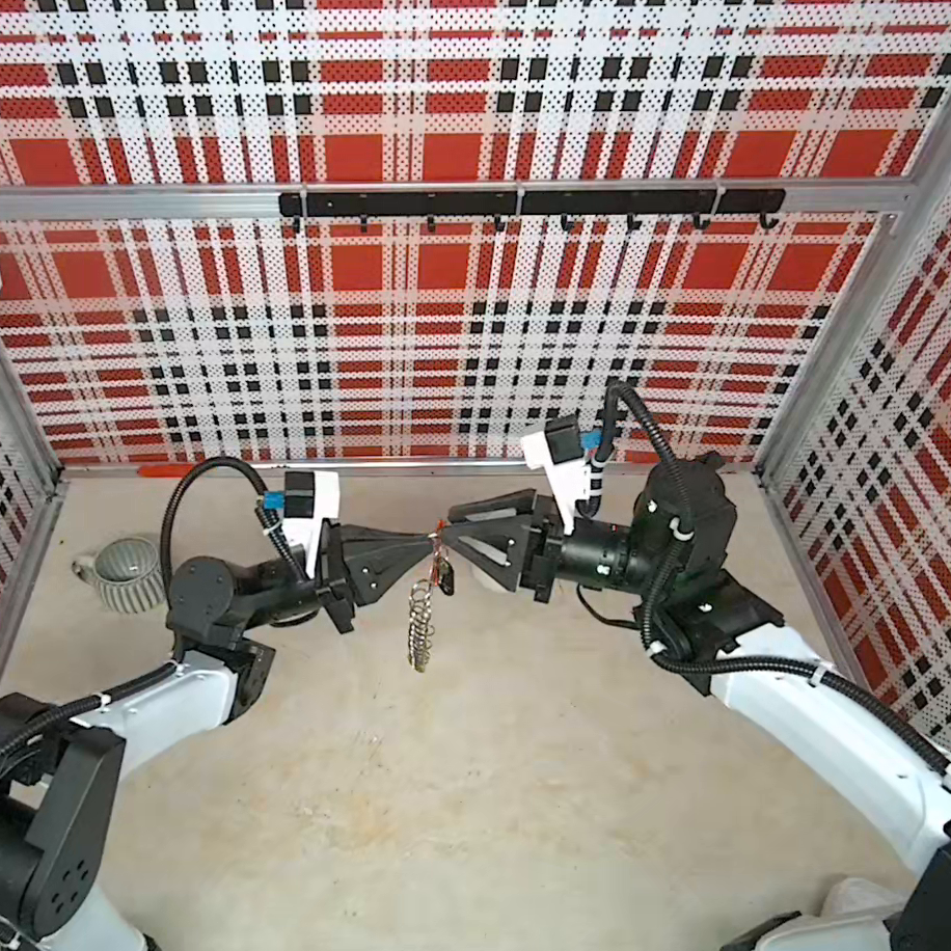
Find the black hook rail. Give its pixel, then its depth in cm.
(430, 208), 91.0 cm
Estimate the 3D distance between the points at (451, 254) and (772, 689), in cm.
70.2
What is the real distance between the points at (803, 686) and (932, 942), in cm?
15.8
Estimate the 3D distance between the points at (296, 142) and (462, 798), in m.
0.792
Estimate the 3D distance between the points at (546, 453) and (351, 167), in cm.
50.9
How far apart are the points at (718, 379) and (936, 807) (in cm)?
86.6
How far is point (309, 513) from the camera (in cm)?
63.1
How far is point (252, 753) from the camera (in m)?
0.937
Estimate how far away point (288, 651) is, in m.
1.024
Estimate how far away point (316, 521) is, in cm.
63.8
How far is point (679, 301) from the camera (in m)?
1.070
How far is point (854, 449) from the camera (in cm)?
107.1
